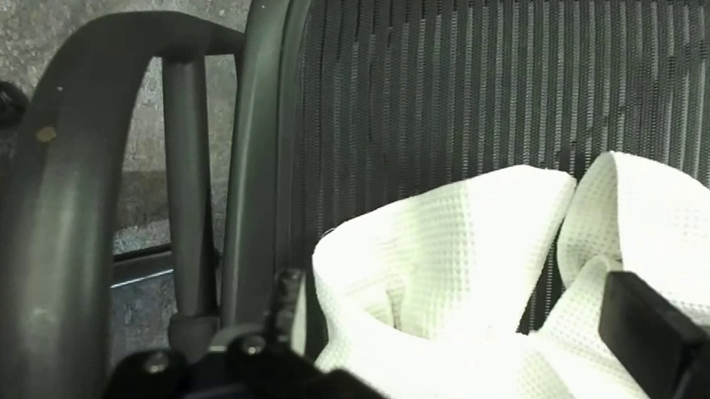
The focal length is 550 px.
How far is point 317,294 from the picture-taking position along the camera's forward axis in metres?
0.34

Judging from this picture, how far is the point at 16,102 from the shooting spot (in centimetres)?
77.4

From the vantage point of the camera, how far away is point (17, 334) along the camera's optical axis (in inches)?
5.89

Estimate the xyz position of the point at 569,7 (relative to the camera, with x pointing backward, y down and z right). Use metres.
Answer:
(-0.376, -0.128, 0.143)

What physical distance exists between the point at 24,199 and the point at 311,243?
0.22 m

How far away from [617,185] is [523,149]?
0.203 feet

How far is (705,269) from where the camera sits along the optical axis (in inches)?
12.54

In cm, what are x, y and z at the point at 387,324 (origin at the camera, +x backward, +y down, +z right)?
(-35.1, 8.1, 2.1)

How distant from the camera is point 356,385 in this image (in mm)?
94

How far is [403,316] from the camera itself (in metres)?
0.35

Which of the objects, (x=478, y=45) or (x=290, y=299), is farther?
(x=478, y=45)

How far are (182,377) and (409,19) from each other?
31.0 centimetres

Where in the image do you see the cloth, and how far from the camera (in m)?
(696, 249), 0.319 m

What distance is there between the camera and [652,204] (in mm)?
323

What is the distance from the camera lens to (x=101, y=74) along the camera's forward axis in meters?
0.18

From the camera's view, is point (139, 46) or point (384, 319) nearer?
point (139, 46)

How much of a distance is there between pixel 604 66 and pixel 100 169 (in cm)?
32.8

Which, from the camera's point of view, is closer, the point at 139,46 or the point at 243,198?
the point at 139,46
